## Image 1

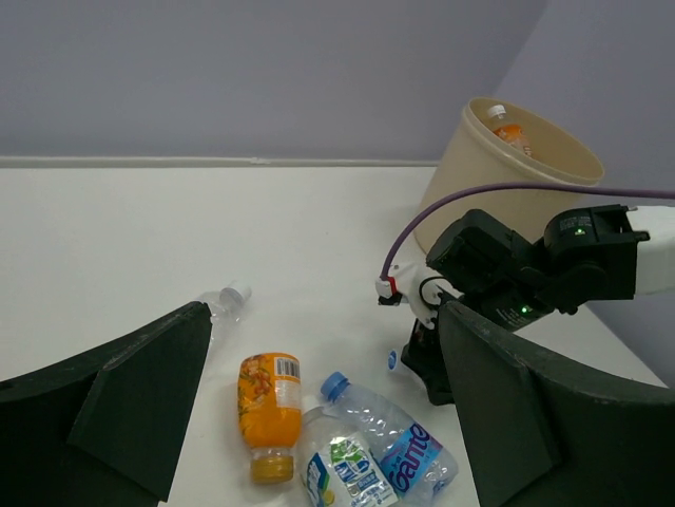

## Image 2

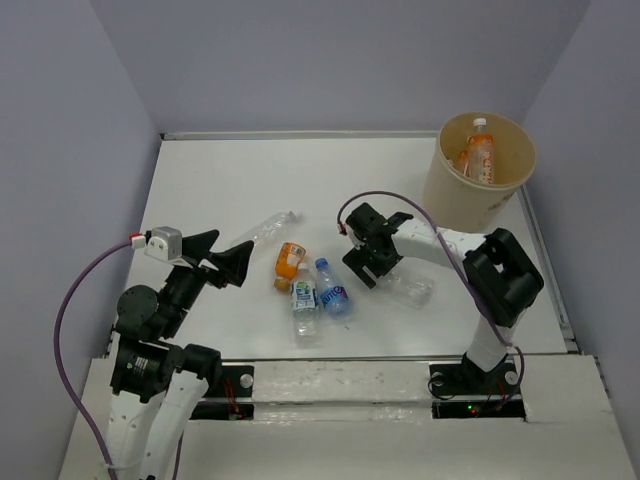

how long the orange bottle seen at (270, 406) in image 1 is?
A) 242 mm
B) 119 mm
B) 119 mm
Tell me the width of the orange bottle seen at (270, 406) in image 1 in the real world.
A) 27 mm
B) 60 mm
B) 60 mm
